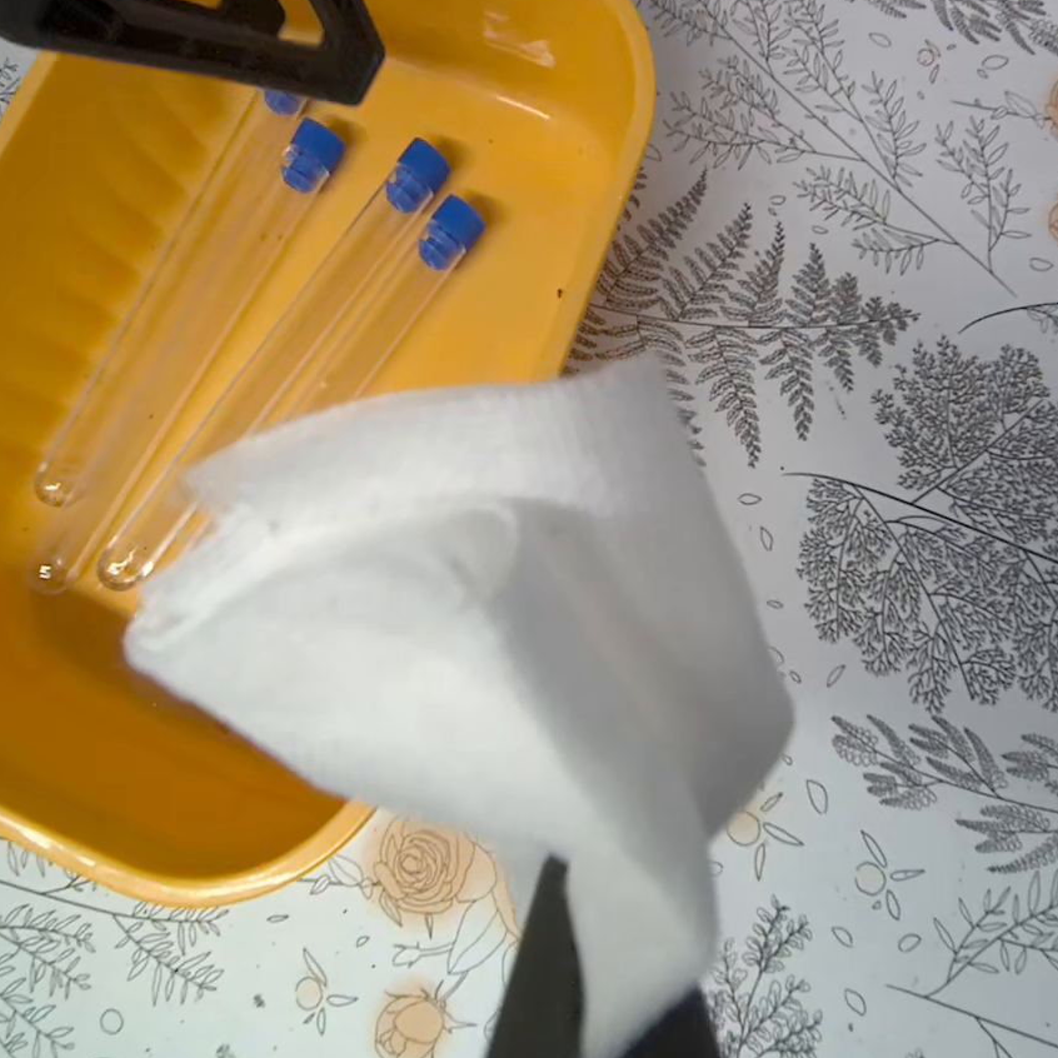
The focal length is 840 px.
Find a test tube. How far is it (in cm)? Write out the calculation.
Position in the image: (139, 393)
Endpoints: (35, 550), (306, 120)
Size in pixels = √((306 - 35)² + (550 - 120)²) = 508 px
True size ≈ 15.3 cm
Depth = focal length × true size / size in pixels = 840 × 15.3 / 508 = 25.3 cm
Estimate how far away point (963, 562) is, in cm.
25.5
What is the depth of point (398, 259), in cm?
28.0
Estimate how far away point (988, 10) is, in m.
0.297
